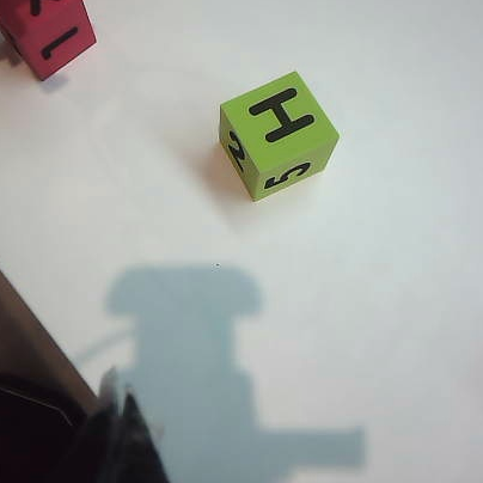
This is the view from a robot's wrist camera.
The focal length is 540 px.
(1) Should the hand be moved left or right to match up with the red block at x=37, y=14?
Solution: Left.
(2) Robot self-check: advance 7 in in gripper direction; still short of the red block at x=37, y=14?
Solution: Yes.
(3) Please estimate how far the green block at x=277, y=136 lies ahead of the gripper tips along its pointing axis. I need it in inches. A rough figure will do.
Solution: 9 in.
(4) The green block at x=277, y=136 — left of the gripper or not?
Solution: No.
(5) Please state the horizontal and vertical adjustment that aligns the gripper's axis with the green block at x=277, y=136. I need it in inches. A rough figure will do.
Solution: Right by 3 in, then down by 2 in.
